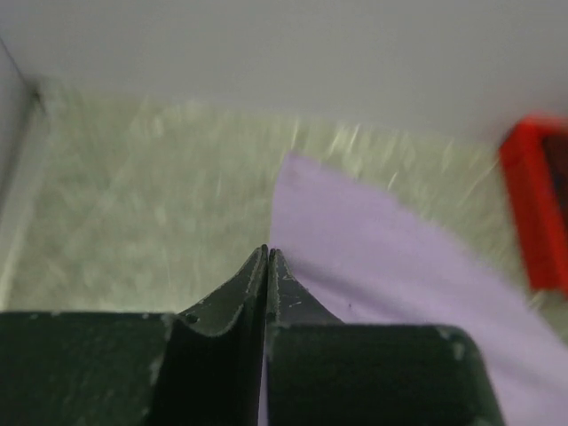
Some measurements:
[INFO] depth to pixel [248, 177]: 49.9 cm
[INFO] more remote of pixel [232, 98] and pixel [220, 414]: Pixel [232, 98]
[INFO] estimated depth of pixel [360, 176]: 54.2 cm
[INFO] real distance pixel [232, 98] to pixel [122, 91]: 15.8 cm
